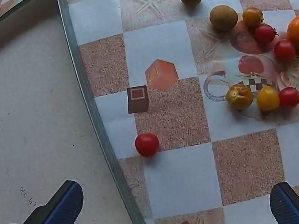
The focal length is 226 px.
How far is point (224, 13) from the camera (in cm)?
19.5
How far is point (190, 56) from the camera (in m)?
0.21
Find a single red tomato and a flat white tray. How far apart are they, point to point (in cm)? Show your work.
Single red tomato: pixel (146, 144), depth: about 19.0 cm
Flat white tray: pixel (20, 124), depth: about 20.8 cm
Offset in the image plane: about 14.9 cm
Depth offset = 20.8 - 19.0 = 1.8 cm
Distance = sqrt(offset in the image plane^2 + depth offset^2) = sqrt(14.9^2 + 1.8^2) = 15.0 cm
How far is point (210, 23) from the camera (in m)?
0.22
